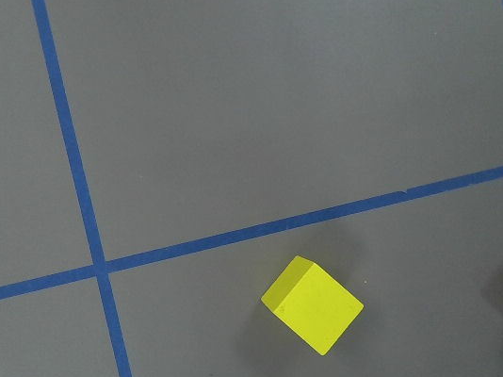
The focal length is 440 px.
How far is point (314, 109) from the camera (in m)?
0.37
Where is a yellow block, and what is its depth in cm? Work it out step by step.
Pixel: (304, 297)
Edge pixels: (280, 275), (344, 331)
Size in the image = sqrt((344 - 280)^2 + (331 - 275)^2) = 85 px
Physical size ≈ 6.5 cm
Distance = focal length * physical size / size in the image = 440 * 6.5 / 85 = 33.6 cm
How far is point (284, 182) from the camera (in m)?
0.37
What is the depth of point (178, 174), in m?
0.36
